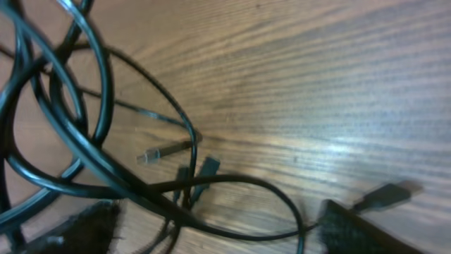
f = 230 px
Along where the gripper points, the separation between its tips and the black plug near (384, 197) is 5.8 cm.
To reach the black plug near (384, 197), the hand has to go right.
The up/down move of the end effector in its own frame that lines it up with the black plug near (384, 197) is 4.6 cm down.
